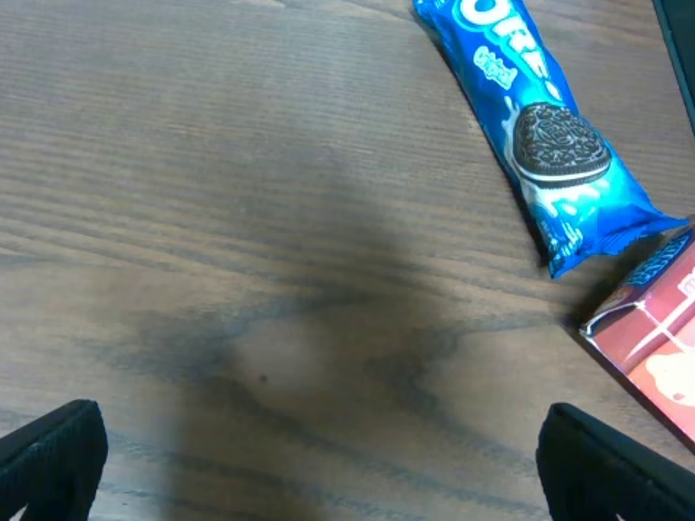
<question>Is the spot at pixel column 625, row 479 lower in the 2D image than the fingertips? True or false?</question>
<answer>true</answer>
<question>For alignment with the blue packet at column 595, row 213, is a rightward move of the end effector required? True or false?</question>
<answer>true</answer>
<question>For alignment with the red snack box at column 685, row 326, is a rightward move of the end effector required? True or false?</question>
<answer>true</answer>
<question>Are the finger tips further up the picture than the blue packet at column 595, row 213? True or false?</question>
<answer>false</answer>
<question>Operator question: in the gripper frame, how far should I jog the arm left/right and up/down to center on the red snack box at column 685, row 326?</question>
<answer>13.8 centimetres to the right, then 2.7 centimetres down</answer>
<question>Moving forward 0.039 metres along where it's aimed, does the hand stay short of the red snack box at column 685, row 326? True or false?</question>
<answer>true</answer>
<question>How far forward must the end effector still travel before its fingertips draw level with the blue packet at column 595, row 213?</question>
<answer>11.5 centimetres</answer>
